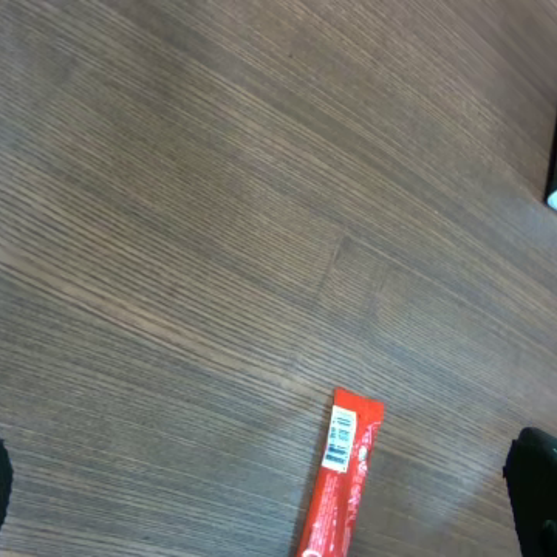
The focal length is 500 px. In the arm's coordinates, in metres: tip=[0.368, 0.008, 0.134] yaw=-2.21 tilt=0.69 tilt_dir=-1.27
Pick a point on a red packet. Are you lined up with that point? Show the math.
Red packet: pixel (358, 412)
Going straight down, the gripper lands at: (114, 377)
Offset right in the image: about 0.135 m
Offset up in the image: about -0.024 m
Image right, in the arm's axes = (cos(yaw), sin(yaw)) = (cos(-2.21), sin(-2.21)) = (-0.597, -0.803)
Image up, in the arm's axes = (-sin(yaw), cos(yaw)) = (0.803, -0.597)
Move = offset right * image right + offset up * image up = 0.135 * (-0.597, -0.803) + (-0.024) * (0.803, -0.597) = (-0.100, -0.094) m
Target = tip + move = (0.368, 0.008) + (-0.100, -0.094) = (0.268, -0.086) m
Distance to move = sqrt((-0.100)^2 + (-0.094)^2) = 0.137 m
Lined up (within 0.02 m)? 0.137 >= 0.02, so no
